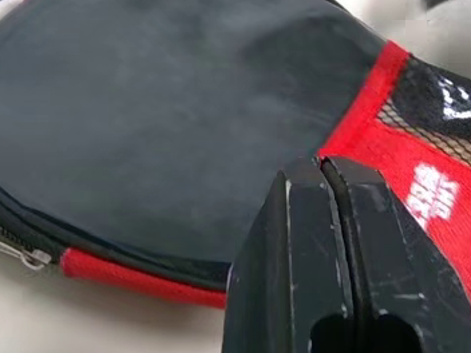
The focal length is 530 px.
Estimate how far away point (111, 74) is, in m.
0.20
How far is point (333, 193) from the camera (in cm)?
7.7
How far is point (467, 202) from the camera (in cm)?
17.9
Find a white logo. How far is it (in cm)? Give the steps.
Position in the image: (432, 193)
Endpoints: (410, 191), (454, 205)
Span in pixels = √((454 - 410)² + (205 - 191)²) = 46 px
Actual span ≈ 1.6 cm
Distance from the camera = focal length · actual span / span in pixels = 530 · 1.6 / 46 = 18.4 cm
